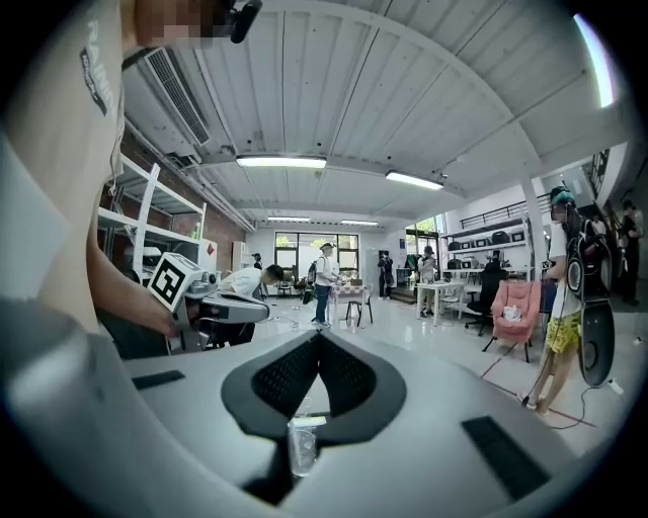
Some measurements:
### Is pixel (246, 217) further away from the camera than pixel (323, 179)? Write 1 for yes and 0 for no.
1

### Find the depth of pixel (255, 182). (in centimeters) Just the number.
298

### Which one is more in the foreground, pixel (244, 208) or pixel (392, 210)?
pixel (244, 208)

